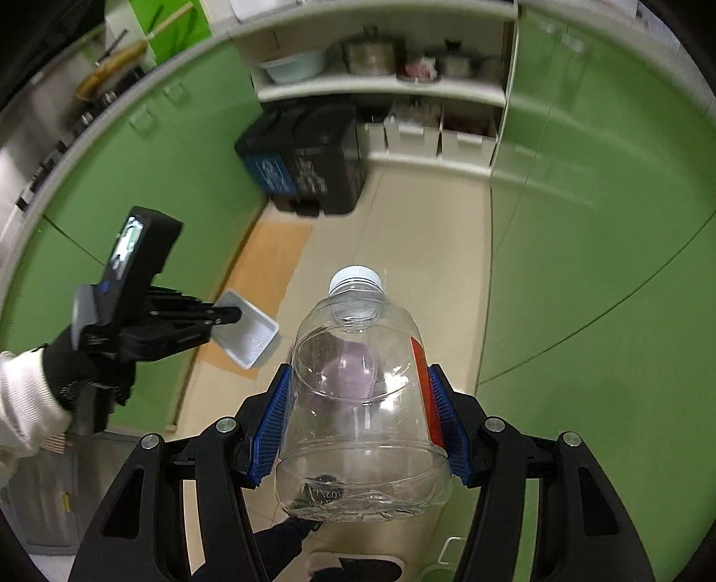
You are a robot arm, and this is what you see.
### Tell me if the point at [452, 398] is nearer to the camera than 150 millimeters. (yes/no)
yes

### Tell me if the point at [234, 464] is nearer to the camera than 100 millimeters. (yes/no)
yes

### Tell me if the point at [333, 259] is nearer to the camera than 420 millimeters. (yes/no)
no

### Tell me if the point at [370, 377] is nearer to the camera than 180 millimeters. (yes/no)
yes

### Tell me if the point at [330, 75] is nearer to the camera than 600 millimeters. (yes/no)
no

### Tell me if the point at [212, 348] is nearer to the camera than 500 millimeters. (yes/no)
no

